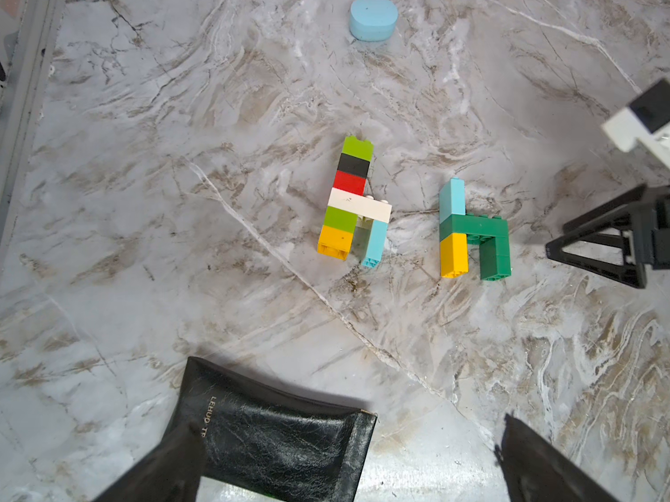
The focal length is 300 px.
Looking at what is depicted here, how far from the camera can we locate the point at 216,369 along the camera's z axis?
0.894 feet

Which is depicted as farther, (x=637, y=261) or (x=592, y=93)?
(x=592, y=93)

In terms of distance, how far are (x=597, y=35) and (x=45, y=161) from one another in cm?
74.2

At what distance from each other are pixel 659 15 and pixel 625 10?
62 mm

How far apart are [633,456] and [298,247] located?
424 millimetres

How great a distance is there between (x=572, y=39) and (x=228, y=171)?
1.736 ft

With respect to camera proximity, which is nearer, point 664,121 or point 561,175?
point 664,121

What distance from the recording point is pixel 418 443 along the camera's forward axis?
0.287m

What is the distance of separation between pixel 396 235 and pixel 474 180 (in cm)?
12.5

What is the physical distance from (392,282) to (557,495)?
265 millimetres

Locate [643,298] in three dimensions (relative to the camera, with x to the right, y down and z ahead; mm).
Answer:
(382, 54, 348)

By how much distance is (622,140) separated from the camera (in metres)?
0.247

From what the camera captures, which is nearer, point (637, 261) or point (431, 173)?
point (637, 261)

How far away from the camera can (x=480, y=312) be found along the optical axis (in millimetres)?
326

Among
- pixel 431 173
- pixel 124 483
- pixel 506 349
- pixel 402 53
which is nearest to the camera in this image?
pixel 124 483

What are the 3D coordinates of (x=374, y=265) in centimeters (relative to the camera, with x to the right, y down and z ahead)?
(4.2, 1.5, 30.8)

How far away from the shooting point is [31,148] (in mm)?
332

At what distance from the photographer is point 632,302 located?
1.131ft

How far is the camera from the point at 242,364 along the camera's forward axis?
0.963 feet

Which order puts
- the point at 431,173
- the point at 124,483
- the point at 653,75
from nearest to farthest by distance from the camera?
the point at 124,483
the point at 431,173
the point at 653,75

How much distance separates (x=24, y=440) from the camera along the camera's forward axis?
0.871ft

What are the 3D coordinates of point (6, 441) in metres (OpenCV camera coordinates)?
(-0.278, 0.152, 0.264)

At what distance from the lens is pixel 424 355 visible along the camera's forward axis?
12.19 inches
